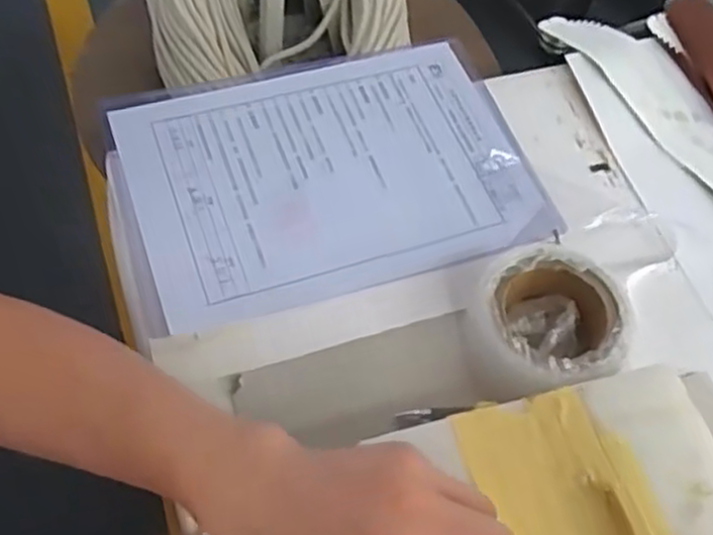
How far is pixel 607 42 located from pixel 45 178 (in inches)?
54.91

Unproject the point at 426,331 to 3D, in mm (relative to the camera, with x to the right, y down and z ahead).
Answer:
(48, 44, 518)

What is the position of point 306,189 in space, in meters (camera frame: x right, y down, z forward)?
(-0.038, -0.059, 0.574)

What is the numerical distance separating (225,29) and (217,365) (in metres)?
0.602

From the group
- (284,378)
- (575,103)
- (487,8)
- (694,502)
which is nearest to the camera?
(694,502)

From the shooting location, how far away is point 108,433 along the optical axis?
1.243ft

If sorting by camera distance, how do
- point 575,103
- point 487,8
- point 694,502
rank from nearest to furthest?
point 694,502, point 575,103, point 487,8

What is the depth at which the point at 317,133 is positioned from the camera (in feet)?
1.941

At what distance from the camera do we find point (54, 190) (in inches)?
67.52

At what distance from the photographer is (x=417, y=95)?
0.625 metres

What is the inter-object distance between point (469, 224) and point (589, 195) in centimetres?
9.9

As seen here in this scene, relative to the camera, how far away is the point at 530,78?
25.65 inches

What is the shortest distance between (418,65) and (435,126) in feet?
0.222

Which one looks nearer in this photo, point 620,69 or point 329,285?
point 329,285

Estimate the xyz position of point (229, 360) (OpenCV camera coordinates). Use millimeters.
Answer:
(-83, 61, 495)

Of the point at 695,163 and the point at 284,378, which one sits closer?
the point at 284,378

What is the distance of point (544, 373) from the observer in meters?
0.461

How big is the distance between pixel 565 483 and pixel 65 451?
0.880 feet

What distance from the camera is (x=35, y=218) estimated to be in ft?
5.708

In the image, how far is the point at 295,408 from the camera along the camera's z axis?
481 millimetres

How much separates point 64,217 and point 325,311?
1367 mm

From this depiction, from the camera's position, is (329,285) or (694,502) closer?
(694,502)

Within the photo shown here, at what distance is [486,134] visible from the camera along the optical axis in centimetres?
60.3
